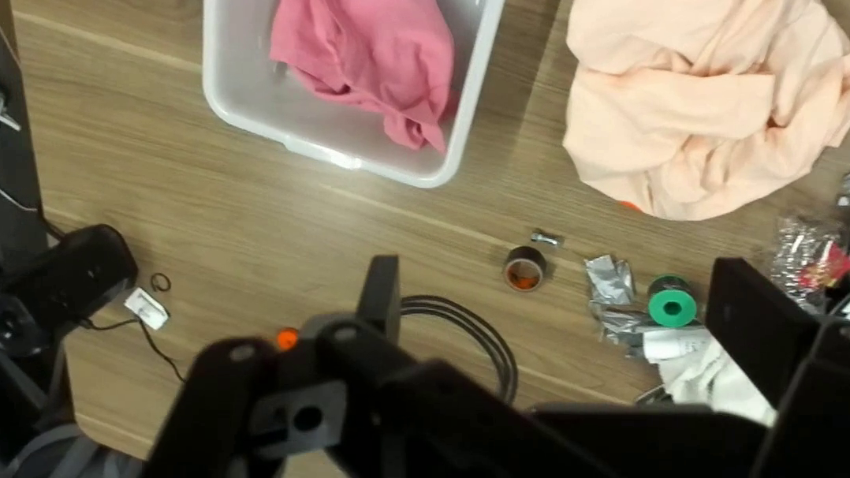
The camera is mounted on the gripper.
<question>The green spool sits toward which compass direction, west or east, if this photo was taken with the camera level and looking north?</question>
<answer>east</answer>
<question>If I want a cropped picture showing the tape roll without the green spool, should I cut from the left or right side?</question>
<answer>right</answer>
